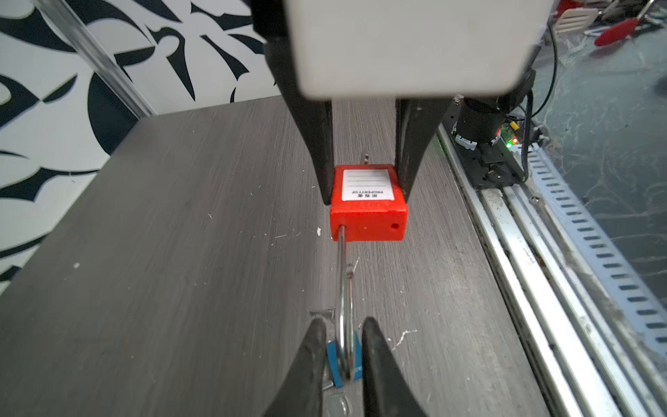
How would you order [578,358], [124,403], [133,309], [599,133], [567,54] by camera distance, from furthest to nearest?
[567,54] > [599,133] > [133,309] > [124,403] > [578,358]

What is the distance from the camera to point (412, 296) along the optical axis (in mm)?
270

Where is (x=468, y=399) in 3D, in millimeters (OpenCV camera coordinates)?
(116, 172, 214)

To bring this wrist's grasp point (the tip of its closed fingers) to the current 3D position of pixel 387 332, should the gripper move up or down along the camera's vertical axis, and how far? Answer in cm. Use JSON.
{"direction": "down", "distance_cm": 8.4}

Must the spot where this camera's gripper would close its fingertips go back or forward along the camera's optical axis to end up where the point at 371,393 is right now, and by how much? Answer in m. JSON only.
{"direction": "back", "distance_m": 0.026}

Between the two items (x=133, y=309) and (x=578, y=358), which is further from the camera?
(x=133, y=309)

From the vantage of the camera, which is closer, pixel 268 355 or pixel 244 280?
pixel 268 355

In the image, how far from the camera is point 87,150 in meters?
0.520

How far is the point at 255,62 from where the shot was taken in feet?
1.932

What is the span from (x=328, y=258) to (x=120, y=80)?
0.703m

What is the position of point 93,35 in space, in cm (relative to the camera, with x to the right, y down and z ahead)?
(-56.9, -34.8, 53.0)

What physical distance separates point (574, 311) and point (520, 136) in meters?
0.262

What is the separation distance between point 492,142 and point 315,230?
304 millimetres

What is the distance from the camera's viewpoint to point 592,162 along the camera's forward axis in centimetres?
33.4

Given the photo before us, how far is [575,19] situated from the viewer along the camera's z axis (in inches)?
21.03

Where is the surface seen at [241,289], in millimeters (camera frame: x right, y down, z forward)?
(-132, 110, 304)

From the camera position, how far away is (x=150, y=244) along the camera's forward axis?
1.216 feet

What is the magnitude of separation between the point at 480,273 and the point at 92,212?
656 mm

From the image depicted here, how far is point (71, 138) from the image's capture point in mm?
497

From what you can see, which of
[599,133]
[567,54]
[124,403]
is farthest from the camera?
[567,54]

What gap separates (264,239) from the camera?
34.3 cm

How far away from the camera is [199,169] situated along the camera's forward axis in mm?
463

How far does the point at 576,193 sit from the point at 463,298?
215mm

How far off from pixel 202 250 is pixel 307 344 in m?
0.339

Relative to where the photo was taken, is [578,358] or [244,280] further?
[244,280]

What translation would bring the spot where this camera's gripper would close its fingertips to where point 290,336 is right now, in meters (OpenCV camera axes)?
(-0.058, 0.094, 0.170)

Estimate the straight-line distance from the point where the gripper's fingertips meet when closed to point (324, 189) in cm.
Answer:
6.5
